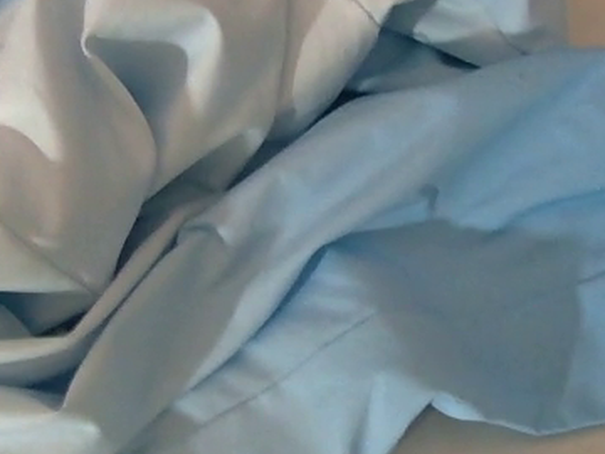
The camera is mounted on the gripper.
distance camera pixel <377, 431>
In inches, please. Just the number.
7.8
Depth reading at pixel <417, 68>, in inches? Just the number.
10.9
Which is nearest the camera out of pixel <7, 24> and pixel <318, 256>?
pixel <318, 256>
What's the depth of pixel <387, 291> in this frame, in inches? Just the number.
8.5
